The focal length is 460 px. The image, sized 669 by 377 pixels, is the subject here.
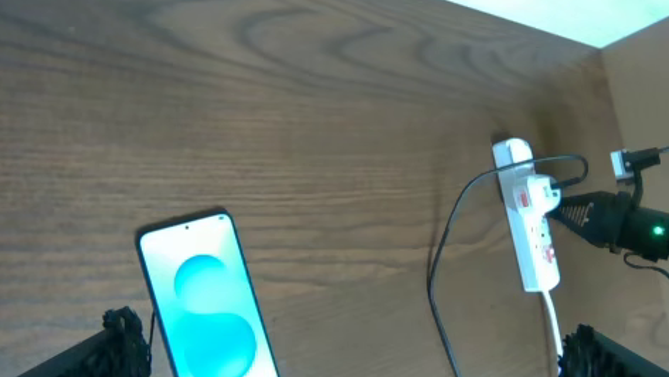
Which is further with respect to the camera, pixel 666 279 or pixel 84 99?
pixel 666 279

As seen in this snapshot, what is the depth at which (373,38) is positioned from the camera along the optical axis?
1.757ft

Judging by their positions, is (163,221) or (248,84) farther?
(248,84)

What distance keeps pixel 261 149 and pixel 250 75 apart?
0.232ft

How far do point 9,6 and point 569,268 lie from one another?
714mm

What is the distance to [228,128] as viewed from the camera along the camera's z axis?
40.7 centimetres

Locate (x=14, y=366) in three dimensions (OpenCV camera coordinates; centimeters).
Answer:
(-19.7, 11.0, 29.1)

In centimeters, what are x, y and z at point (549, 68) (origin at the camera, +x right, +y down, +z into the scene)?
(36.7, -20.4, 76.6)

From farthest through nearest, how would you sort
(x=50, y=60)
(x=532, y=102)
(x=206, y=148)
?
(x=532, y=102), (x=206, y=148), (x=50, y=60)

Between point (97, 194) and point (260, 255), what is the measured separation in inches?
5.26

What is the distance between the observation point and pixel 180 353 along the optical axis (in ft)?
1.111

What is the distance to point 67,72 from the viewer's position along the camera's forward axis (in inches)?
13.53

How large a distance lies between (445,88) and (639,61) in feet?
1.703

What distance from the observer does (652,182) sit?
0.843 metres

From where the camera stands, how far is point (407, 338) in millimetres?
469

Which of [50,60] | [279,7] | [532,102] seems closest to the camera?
[50,60]

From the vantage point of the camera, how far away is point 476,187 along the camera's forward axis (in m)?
0.586

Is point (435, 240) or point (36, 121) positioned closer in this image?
point (36, 121)

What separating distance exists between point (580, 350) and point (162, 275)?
1.015 feet

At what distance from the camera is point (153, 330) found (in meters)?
0.338

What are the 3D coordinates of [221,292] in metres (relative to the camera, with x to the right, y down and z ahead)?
(-0.088, 0.081, 0.364)

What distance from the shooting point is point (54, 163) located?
1.072 ft

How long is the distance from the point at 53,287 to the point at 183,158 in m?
0.129
